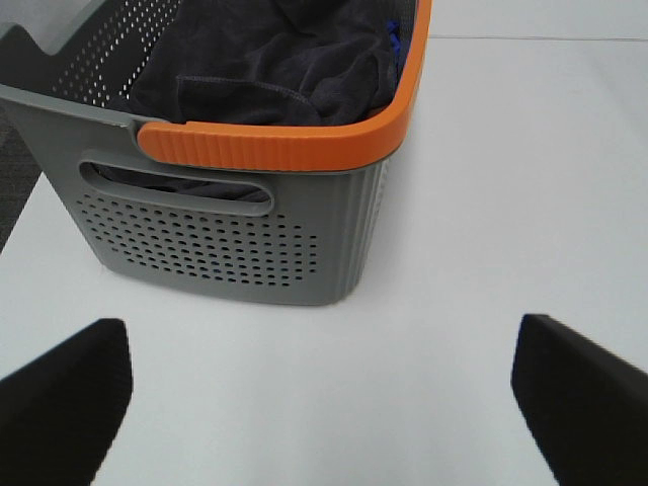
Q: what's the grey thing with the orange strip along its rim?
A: a plastic laundry basket
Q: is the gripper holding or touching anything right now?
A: No, the gripper is open with nothing between its fingers.
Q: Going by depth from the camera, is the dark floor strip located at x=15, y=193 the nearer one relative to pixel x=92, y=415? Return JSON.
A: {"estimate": false}
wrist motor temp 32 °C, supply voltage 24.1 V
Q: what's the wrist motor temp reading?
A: The wrist motor temp is 32 °C.
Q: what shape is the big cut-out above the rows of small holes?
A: It's a long horizontal slot with rounded ends.
